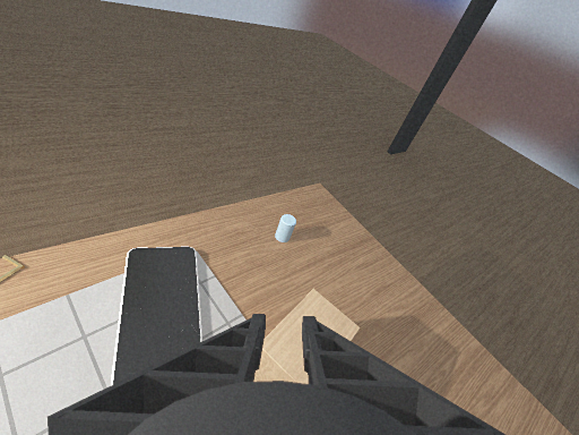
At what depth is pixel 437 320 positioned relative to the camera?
0.406 meters

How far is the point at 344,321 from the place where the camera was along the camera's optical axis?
27.2 centimetres

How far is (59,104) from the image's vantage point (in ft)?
6.069

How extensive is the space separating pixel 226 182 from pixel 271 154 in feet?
1.589

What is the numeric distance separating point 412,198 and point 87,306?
2.179 meters

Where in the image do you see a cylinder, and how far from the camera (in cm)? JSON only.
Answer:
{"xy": [285, 228], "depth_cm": 41.1}

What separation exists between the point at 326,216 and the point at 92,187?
4.544ft

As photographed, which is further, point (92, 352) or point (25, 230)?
point (25, 230)

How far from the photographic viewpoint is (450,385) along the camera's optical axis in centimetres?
34.3

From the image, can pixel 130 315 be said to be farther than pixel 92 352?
Yes

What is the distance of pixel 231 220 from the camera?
0.435 m

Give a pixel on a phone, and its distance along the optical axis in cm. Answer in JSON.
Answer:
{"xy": [156, 308], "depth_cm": 30.5}

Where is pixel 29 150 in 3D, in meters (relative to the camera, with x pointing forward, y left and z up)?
(1.516, 1.286, 0.333)

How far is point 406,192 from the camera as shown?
2.230 m

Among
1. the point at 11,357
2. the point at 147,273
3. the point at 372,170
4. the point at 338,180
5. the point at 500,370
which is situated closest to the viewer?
the point at 11,357

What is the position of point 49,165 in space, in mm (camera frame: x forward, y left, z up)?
(1475, 1159, 248)

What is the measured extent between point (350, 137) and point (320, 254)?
2376mm

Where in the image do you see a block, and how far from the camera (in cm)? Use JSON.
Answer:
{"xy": [288, 339], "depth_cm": 24.6}

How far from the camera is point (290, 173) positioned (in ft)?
6.524

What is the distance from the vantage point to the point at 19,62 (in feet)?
6.785
